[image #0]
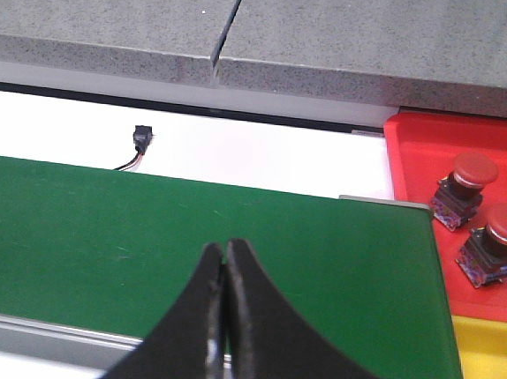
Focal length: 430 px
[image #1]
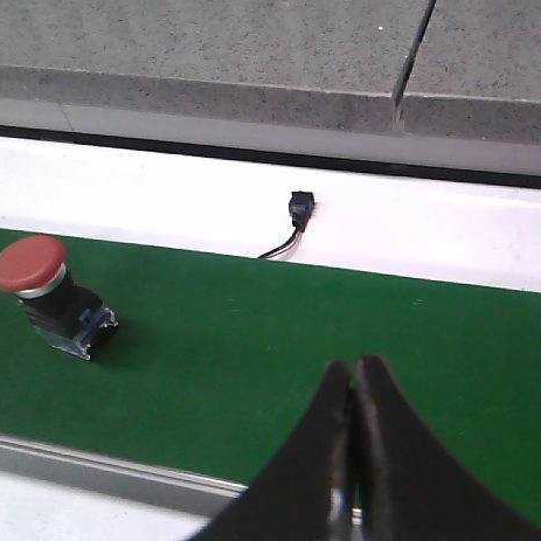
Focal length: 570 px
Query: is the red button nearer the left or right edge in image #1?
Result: left
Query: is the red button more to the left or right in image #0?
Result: right
